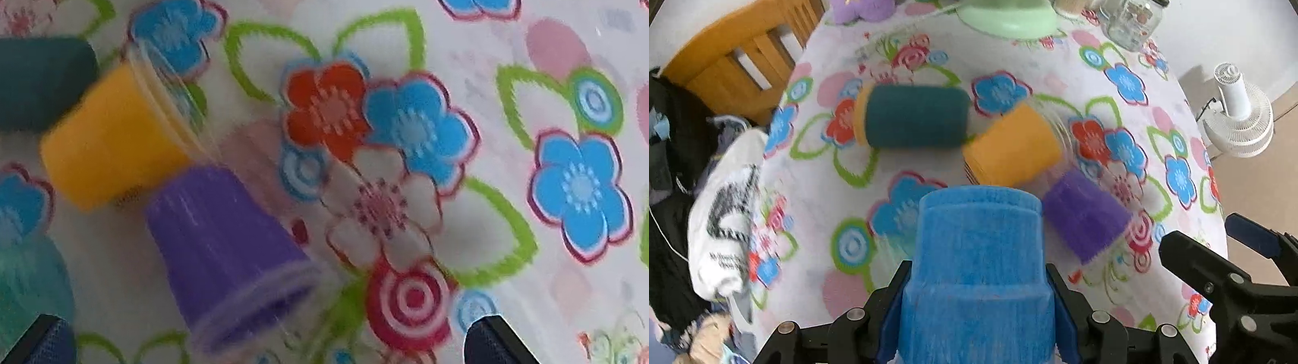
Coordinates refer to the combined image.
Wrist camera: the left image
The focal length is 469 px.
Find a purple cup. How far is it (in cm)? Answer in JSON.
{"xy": [228, 260], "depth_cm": 19.0}
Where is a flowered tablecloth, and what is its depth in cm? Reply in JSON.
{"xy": [540, 48], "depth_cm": 27.4}
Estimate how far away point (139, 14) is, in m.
0.322
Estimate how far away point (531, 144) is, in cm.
25.4
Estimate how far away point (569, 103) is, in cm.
25.9
